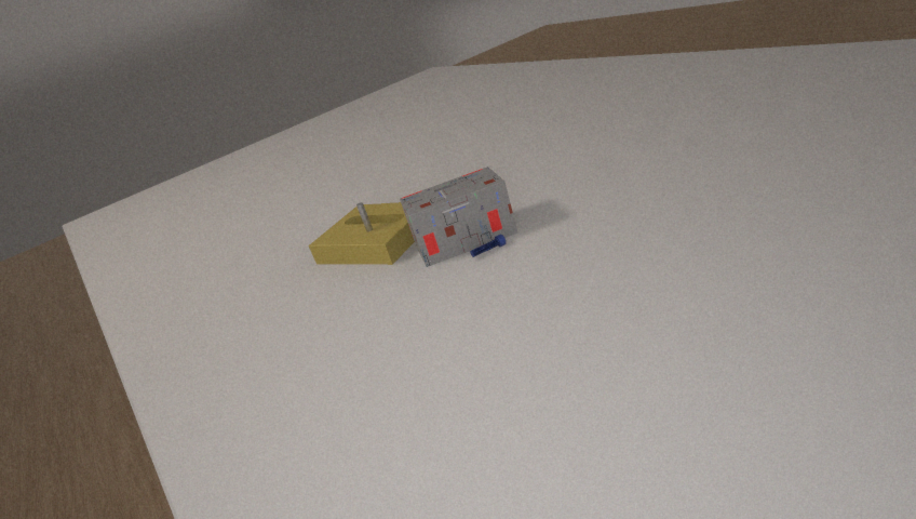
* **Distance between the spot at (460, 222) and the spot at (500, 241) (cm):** 3.5
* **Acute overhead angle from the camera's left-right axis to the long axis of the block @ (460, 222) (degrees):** 15
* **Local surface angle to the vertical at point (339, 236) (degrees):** 90
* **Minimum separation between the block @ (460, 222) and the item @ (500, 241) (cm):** 0.6
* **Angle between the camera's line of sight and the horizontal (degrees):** 27
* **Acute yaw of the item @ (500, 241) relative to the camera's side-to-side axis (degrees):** 25
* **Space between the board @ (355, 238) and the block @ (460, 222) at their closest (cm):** 0.7
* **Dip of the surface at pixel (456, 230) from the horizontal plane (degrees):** 90
